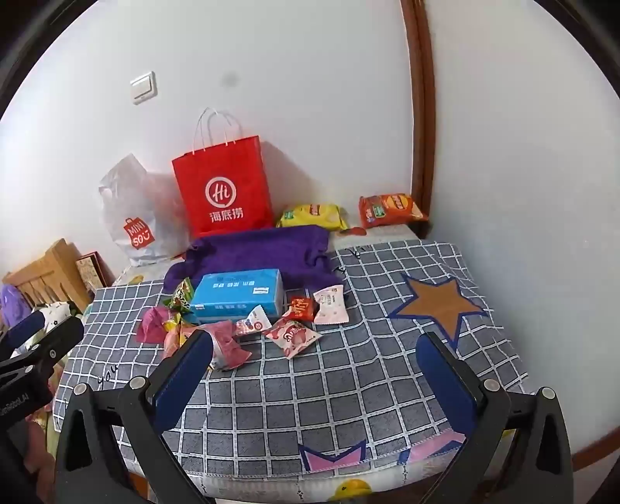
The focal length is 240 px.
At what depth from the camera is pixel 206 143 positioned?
1.832 feet

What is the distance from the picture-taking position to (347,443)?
22.0cm

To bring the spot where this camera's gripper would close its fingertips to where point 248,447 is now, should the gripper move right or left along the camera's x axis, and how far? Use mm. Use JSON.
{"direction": "left", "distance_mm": 81}

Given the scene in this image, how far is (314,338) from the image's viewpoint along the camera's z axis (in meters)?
0.349

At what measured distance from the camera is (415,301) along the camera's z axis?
393 mm

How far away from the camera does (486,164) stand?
15.18 inches

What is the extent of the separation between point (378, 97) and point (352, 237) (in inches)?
16.24

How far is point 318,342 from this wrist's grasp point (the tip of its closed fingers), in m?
0.238

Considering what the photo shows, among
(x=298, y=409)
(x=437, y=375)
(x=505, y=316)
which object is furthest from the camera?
(x=505, y=316)

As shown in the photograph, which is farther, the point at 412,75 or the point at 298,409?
the point at 412,75

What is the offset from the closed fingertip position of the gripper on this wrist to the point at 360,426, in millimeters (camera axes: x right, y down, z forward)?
(54, 160, 106)

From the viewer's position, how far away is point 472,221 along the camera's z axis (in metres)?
0.486

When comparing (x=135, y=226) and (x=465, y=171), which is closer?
(x=465, y=171)

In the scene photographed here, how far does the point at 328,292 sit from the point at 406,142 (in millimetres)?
541

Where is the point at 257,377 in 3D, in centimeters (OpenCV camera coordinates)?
(-7.8, 15.7, 29.5)

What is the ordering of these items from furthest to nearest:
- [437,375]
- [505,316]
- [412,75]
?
[412,75] > [505,316] > [437,375]

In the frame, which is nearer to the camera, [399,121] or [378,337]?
[378,337]

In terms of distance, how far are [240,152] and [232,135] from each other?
12.4cm

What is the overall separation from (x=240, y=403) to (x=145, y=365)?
197 millimetres

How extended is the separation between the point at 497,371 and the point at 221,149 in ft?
2.275

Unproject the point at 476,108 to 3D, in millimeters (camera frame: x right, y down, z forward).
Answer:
(358, -341, 351)

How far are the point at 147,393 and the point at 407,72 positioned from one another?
80.2 centimetres

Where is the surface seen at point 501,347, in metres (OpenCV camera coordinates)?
(0.305, 0.138, 0.282)

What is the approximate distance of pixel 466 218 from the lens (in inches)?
20.00

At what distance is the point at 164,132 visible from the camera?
0.510 meters

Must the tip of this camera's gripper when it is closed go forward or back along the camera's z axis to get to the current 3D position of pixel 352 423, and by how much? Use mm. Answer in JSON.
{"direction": "forward", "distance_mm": 110}

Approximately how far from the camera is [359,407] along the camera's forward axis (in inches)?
10.07
